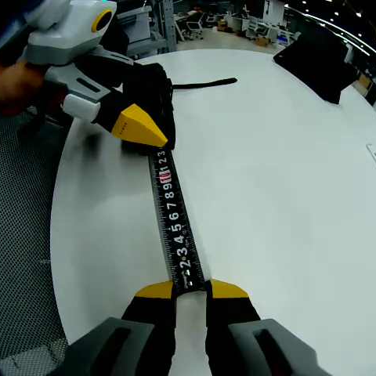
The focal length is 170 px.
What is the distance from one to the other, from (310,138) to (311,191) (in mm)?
95

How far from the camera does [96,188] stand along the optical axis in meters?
0.171

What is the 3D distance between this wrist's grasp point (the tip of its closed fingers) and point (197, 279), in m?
0.021

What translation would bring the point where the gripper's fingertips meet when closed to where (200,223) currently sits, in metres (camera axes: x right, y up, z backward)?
(0.004, 0.037, -0.025)

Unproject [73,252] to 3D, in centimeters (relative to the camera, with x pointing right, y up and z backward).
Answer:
(-12.4, -6.7, -13.7)

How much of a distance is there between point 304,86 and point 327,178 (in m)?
0.267

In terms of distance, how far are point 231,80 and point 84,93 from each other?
25.7 cm

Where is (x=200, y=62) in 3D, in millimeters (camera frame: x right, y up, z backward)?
(26, 298, -309)

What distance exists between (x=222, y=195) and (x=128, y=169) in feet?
0.349

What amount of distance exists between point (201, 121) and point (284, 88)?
21.3cm

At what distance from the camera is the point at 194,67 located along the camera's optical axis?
0.293 meters

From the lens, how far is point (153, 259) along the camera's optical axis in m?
0.134

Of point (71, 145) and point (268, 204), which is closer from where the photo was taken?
point (268, 204)

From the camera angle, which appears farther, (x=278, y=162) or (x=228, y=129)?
(x=228, y=129)

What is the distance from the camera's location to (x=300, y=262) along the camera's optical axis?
4.79 inches

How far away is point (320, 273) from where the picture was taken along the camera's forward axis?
4.44 inches

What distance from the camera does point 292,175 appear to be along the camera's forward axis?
0.164 metres

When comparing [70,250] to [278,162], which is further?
[278,162]

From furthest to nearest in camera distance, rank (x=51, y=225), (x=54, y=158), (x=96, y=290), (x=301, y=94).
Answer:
(x=301, y=94) → (x=54, y=158) → (x=51, y=225) → (x=96, y=290)

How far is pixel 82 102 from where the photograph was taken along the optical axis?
10.6 cm

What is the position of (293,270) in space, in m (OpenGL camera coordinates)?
(0.100, -0.076, -0.120)

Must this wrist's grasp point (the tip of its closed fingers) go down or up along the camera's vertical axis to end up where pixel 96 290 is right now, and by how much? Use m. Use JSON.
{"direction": "down", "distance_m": 0.027}

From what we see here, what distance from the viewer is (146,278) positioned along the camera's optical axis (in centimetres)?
12.6

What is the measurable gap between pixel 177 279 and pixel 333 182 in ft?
0.719

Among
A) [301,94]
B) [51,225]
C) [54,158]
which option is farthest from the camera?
[301,94]

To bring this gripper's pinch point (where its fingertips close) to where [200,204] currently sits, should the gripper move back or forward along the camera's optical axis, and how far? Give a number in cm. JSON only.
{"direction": "forward", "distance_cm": 3.3}

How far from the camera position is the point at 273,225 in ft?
0.463
